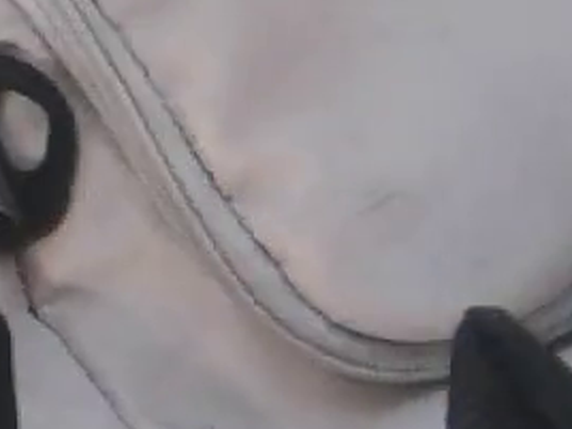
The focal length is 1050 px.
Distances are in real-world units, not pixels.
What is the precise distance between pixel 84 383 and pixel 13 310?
0.017m

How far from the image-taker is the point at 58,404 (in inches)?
6.89

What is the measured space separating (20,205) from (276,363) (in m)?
0.053

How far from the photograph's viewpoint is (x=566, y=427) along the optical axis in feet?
0.305

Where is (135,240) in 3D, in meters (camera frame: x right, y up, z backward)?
(-0.027, -0.005, -0.187)

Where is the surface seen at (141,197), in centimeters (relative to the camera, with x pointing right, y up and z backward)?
(-2.6, 0.3, -18.8)

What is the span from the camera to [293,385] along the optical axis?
7.44 inches

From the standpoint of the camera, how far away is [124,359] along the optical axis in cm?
18.4

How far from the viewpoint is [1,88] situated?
0.586 feet

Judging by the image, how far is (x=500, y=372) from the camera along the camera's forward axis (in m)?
0.103

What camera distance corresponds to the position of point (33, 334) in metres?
0.181

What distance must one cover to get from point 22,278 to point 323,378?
0.056 meters

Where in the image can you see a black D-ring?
[18,141]

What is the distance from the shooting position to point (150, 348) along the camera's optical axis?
0.186 m

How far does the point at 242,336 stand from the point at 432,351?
34mm
